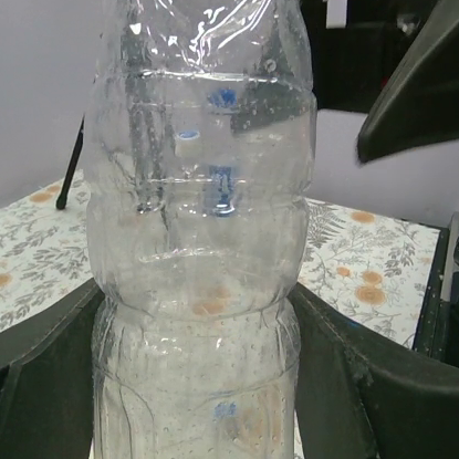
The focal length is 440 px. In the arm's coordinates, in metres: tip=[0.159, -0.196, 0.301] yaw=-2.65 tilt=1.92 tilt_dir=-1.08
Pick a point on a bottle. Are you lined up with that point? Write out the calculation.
Bottle: pixel (199, 220)
Spot straight below the gripper: below the picture
Gap right in the picture ≈ 0.001 m
Gap up in the picture ≈ -0.038 m, after correcting for the viewing angle (in raw pixels, the point is above the landing spot)
Picture right, in the arm's axes = (cos(yaw), sin(yaw)) = (cos(-2.65), sin(-2.65)) = (-0.882, -0.472)
Picture up, in the arm's axes = (-sin(yaw), cos(yaw)) = (0.472, -0.882)
Move = gap right * picture right + gap up * picture up = 0.001 * (-0.882, -0.472) + (-0.038) * (0.472, -0.882) = (-0.019, 0.033) m
Target = tip + move = (0.159, -0.196) + (-0.019, 0.033) = (0.140, -0.163) m
Length of the move = sqrt((-0.019)^2 + 0.033^2) = 0.038 m
Lined up (within 0.02 m)? 0.038 >= 0.02, so no
